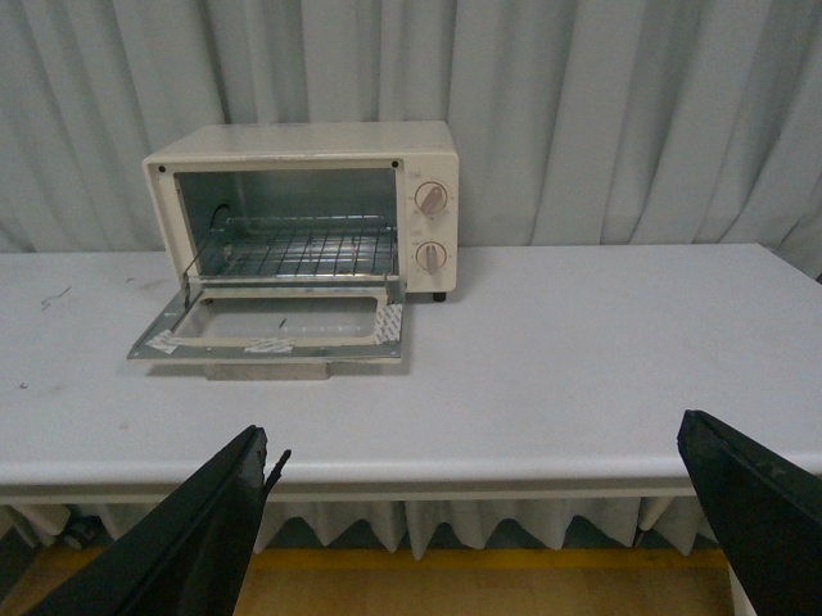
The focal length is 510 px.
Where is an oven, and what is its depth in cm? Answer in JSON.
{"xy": [301, 230], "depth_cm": 75.5}
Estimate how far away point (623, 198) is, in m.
0.775
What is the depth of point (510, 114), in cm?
70.5
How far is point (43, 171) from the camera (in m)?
0.755
